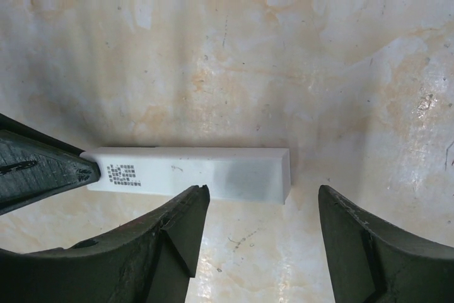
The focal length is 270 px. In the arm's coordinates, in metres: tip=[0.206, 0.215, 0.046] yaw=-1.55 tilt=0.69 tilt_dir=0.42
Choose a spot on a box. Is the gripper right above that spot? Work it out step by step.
Box: pixel (189, 172)
Spot straight below the gripper: (267, 182)
Offset right in the image ≈ -0.052 m
Offset up in the image ≈ 0.002 m
Image right, in the arm's axes = (cos(yaw), sin(yaw)) = (cos(-1.55), sin(-1.55)) = (0.021, -1.000)
Image up, in the arm's axes = (-sin(yaw), cos(yaw)) = (1.000, 0.021)
Move = offset right × image right + offset up × image up = -0.052 × (0.021, -1.000) + 0.002 × (1.000, 0.021) = (0.001, 0.052) m
New position = tip + move = (0.206, 0.215) + (0.001, 0.052) = (0.207, 0.267) m
Distance to move = √(0.001² + 0.052²) = 0.052 m
Lined up (within 0.02 m)? 0.052 ≥ 0.02, so no
